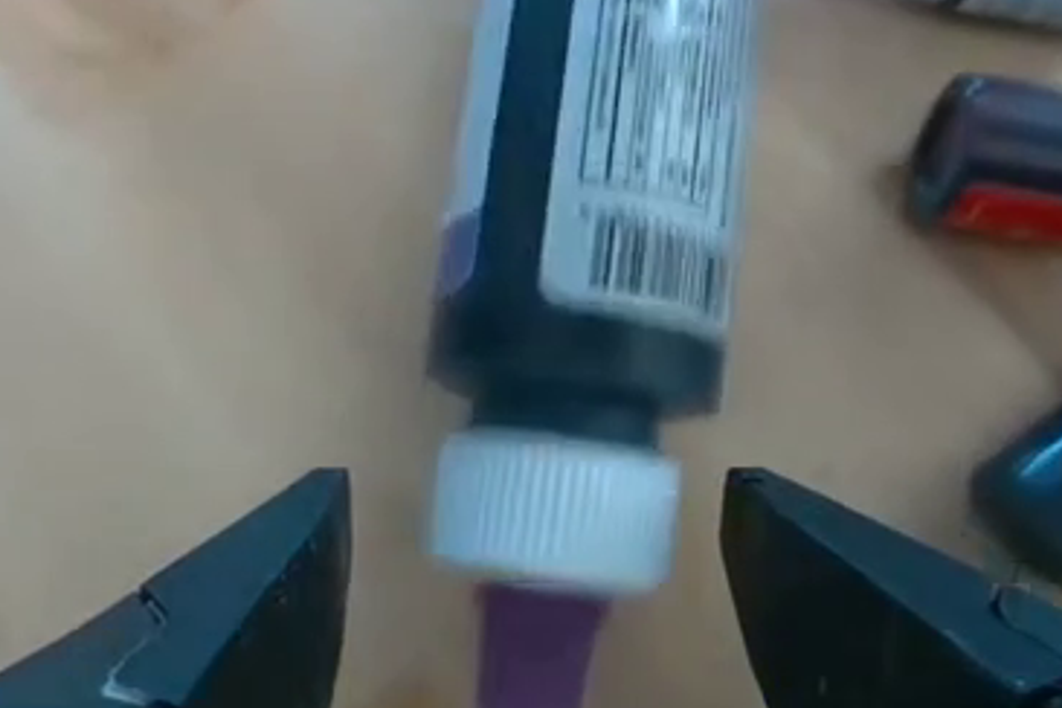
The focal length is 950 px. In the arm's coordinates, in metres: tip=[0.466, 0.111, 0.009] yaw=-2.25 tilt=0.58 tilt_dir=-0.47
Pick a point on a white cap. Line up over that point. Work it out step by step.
White cap: at (552, 506)
Where the gripper would land: (561, 524)
Offset right in the image ≈ 0.000 m
Offset up in the image ≈ 0.001 m
Image right, in the arm's axes = (cos(yaw), sin(yaw)) = (cos(-2.25), sin(-2.25)) = (-0.628, -0.778)
Image up, in the arm's axes = (-sin(yaw), cos(yaw)) = (0.778, -0.628)
Move = offset right × image right + offset up × image up = 0.000 × (-0.628, -0.778) + 0.001 × (0.778, -0.628) = (0.001, -0.001) m
Target = tip + move = (0.466, 0.111) + (0.001, -0.001) = (0.467, 0.110) m
Length of the move = √(0.001² + (-0.001)²) = 0.001 m
Already lined up (within 0.02 m)? 0.001 < 0.02, so yes
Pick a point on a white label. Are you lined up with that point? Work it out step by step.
White label: at (657, 73)
Where the gripper would land: (561, 524)
Offset right in the image ≈ 0.012 m
Offset up in the image ≈ 0.046 m
Image right, in the arm's axes = (cos(yaw), sin(yaw)) = (cos(-2.25), sin(-2.25)) = (-0.628, -0.778)
Image up, in the arm's axes = (-sin(yaw), cos(yaw)) = (0.778, -0.628)
Move = offset right × image right + offset up × image up = 0.012 × (-0.628, -0.778) + 0.046 × (0.778, -0.628) = (0.028, -0.038) m
Target = tip + move = (0.466, 0.111) + (0.028, -0.038) = (0.494, 0.073) m
Length of the move = √(0.028² + (-0.038)²) = 0.047 m
Lined up (within 0.02 m)? 0.047 ≥ 0.02, so no
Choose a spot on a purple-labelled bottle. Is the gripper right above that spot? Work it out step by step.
Purple-labelled bottle: at (604, 117)
Where the gripper would land: (561, 524)
Offset right in the image ≈ 0.007 m
Offset up in the image ≈ 0.041 m
Image right, in the arm's axes = (cos(yaw), sin(yaw)) = (cos(-2.25), sin(-2.25)) = (-0.628, -0.778)
Image up, in the arm's axes = (-sin(yaw), cos(yaw)) = (0.778, -0.628)
Move = offset right × image right + offset up × image up = 0.007 × (-0.628, -0.778) + 0.041 × (0.778, -0.628) = (0.028, -0.031) m
Target = tip + move = (0.466, 0.111) + (0.028, -0.031) = (0.494, 0.080) m
Length of the move = √(0.028² + (-0.031)²) = 0.042 m
Lined up (within 0.02 m)? 0.042 ≥ 0.02, so no
